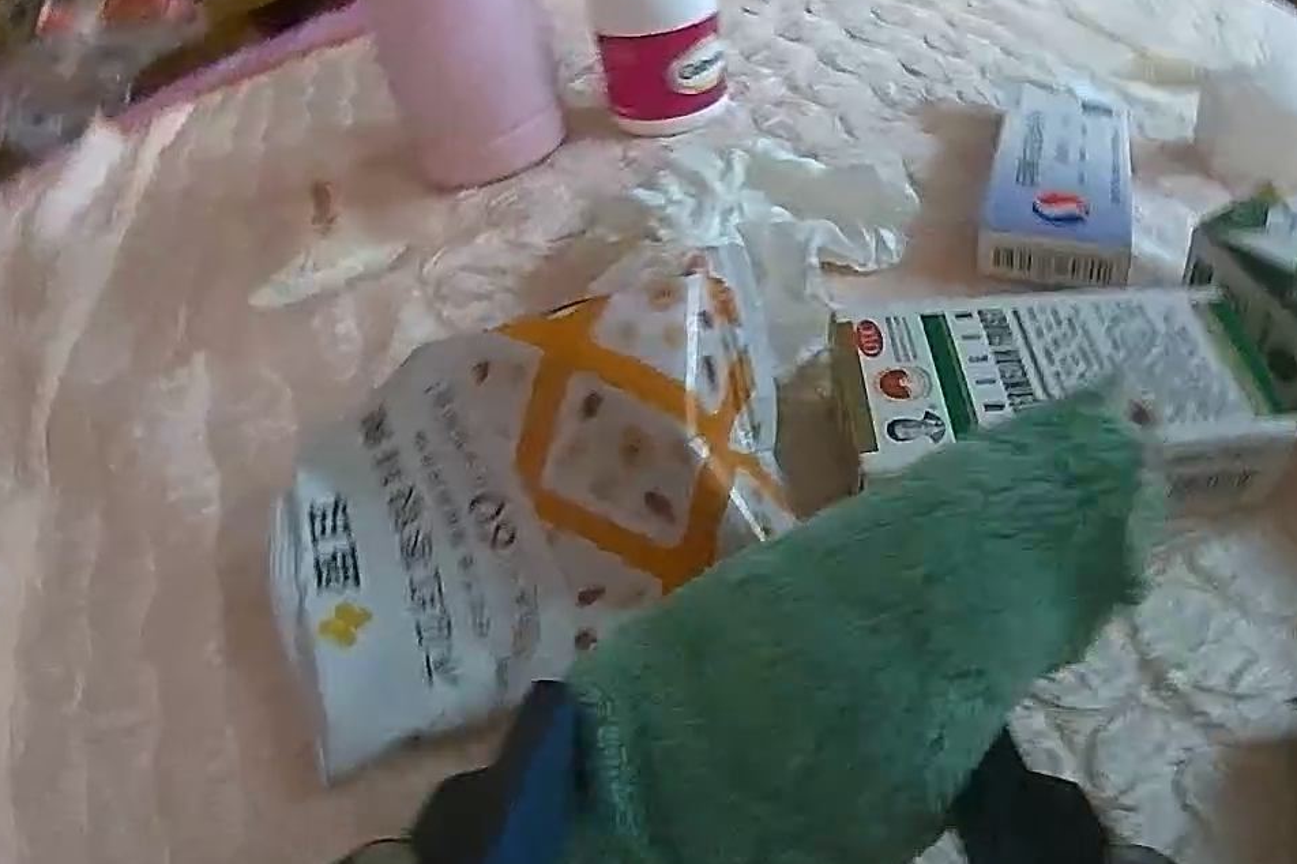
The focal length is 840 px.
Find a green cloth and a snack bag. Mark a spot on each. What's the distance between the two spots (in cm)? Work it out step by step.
Green cloth: at (841, 652), depth ≈ 9.8 cm
Snack bag: at (527, 488), depth ≈ 16.6 cm
Difference in the image plane ≈ 6.1 cm
Depth difference = 16.6 - 9.8 = 6.8 cm
Total distance = sqrt(difference in the image plane^2 + depth difference^2) = sqrt(6.1^2 + 6.8^2) = 9.1 cm
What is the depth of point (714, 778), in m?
0.102
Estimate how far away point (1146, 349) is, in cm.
17.3
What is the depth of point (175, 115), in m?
0.434
